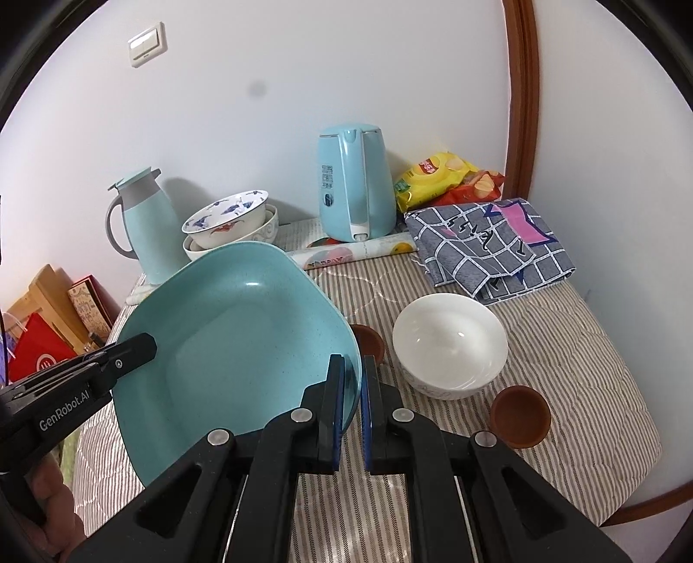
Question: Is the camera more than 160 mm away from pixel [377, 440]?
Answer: no

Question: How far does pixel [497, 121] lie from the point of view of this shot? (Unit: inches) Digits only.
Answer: 18.5

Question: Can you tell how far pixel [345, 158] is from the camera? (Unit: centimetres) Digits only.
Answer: 33.8

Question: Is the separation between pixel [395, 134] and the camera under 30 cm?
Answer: no

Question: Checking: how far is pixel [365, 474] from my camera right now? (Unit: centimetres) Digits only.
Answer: 21.5

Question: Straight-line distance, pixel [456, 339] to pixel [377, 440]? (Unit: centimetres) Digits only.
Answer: 24.8

